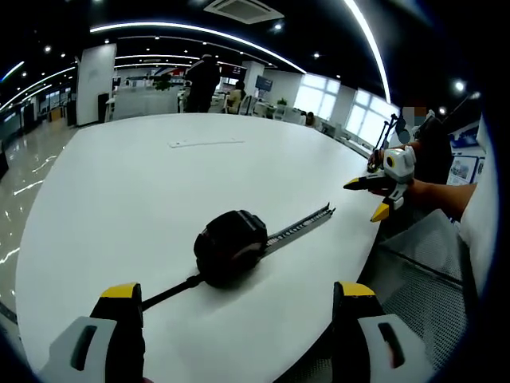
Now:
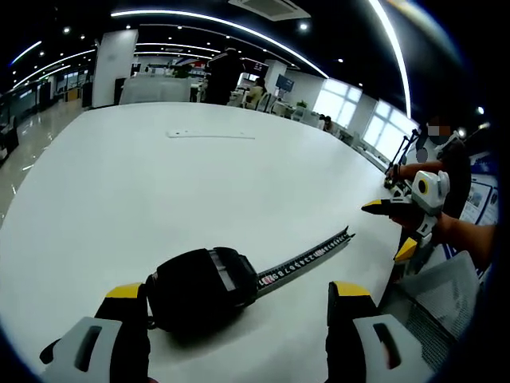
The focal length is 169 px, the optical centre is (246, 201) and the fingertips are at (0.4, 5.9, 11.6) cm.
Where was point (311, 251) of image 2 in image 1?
[301, 222]
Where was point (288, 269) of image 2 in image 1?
[285, 234]
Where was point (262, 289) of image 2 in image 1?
[269, 248]
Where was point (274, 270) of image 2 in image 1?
[275, 236]
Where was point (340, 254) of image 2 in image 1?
[326, 224]
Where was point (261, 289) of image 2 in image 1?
[268, 248]
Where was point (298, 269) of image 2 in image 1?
[293, 234]
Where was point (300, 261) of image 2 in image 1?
[293, 229]
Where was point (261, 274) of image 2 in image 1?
[266, 239]
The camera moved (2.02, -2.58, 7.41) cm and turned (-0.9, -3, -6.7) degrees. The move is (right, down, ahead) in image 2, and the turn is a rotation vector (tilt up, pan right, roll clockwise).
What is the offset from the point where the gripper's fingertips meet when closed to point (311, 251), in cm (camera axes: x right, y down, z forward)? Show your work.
In image 1: (301, 222)
Lens distortion: too large to triangulate
Depth by eye ≈ 22.7 cm
Right of the camera ≈ 9.7 cm
Down from the camera ≈ 7.3 cm
From the fingertips = (right, down, depth) - fingertips = (9.7, 7.3, 22.7) - (0.4, 5.9, 11.6) = (9.3, 1.4, 11.1) cm
Between the fingers? no
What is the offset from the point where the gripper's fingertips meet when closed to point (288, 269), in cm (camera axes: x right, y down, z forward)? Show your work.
In image 1: (285, 234)
Lens distortion: too large to triangulate
Depth by eye ≈ 19.4 cm
Right of the camera ≈ 5.2 cm
Down from the camera ≈ 8.4 cm
From the fingertips = (right, down, depth) - fingertips = (5.2, 8.4, 19.4) - (0.4, 5.9, 11.6) = (4.8, 2.5, 7.8) cm
Between the fingers? no
